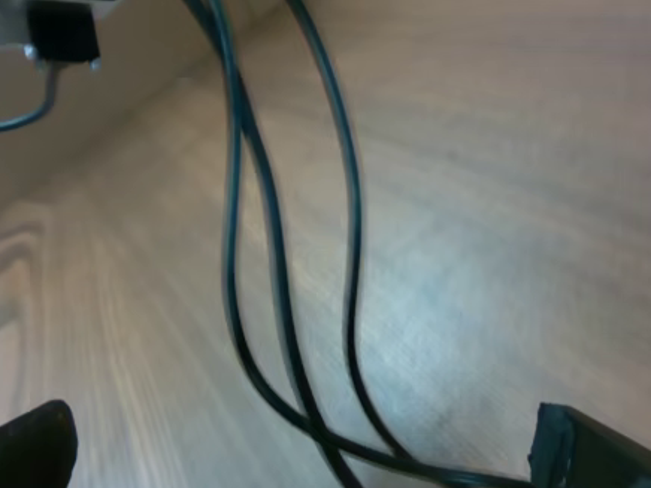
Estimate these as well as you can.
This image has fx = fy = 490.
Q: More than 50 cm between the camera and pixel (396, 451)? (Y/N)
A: N
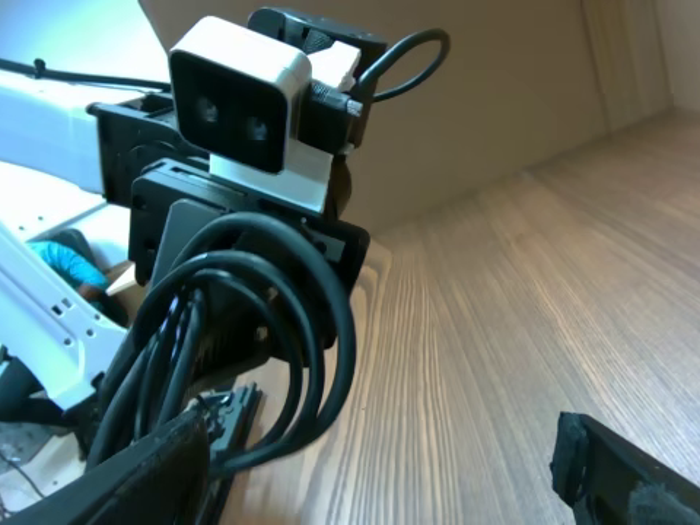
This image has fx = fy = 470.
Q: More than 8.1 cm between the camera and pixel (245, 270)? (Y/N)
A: Y
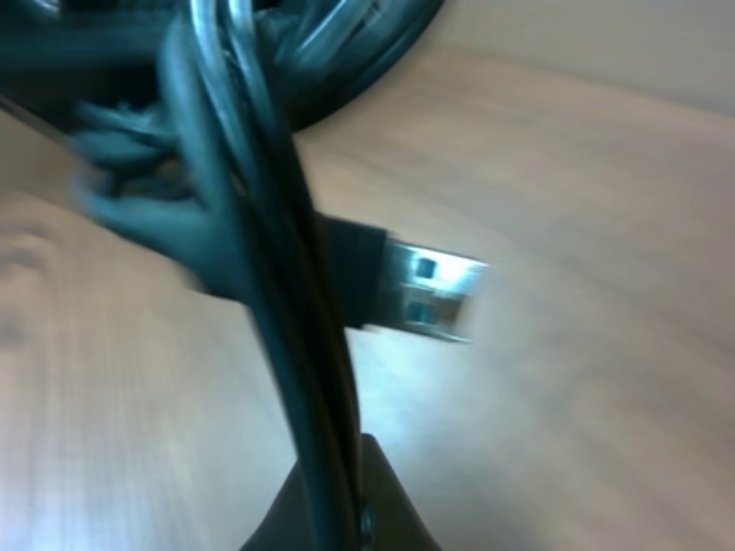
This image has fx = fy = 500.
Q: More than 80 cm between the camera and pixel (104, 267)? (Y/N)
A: N
